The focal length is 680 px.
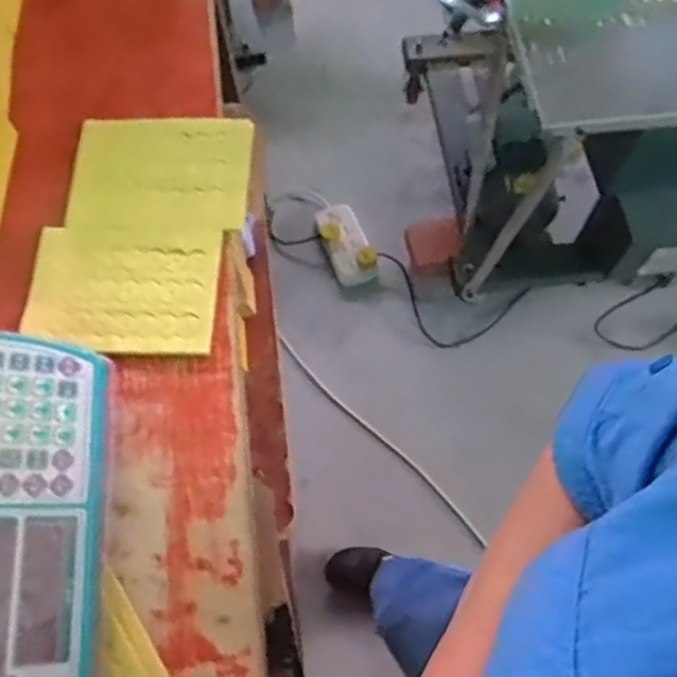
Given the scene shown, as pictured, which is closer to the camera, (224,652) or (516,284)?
(224,652)

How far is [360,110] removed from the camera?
1.73 m

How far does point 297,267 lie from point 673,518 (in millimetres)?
1345

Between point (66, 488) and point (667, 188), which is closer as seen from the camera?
point (66, 488)

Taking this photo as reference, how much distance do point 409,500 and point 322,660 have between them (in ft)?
1.11

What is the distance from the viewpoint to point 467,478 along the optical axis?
1377 mm

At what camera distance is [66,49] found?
27.95 inches

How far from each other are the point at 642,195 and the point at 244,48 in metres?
0.94

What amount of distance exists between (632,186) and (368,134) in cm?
74.9

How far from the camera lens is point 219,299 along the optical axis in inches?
22.93

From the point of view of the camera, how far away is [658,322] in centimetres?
151.5

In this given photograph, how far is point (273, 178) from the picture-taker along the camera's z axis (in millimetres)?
1647

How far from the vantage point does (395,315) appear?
1.53m

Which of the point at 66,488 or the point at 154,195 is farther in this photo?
the point at 154,195

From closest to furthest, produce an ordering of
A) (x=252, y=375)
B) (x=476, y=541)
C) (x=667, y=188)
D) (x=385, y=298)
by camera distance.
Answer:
(x=252, y=375)
(x=667, y=188)
(x=476, y=541)
(x=385, y=298)

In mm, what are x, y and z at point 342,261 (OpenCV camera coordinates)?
(9, -177, 1575)

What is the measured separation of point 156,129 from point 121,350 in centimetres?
22.3

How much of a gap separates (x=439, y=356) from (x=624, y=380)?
1.08 m

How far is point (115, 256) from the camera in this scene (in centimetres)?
59.8

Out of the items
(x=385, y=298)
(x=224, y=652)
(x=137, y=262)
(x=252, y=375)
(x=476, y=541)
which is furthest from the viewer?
(x=385, y=298)

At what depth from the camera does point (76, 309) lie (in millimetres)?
578

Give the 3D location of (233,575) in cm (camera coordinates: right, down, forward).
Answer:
(-7.7, 17.4, 50.1)

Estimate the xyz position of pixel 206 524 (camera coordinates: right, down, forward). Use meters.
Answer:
(-0.100, 0.140, 0.515)
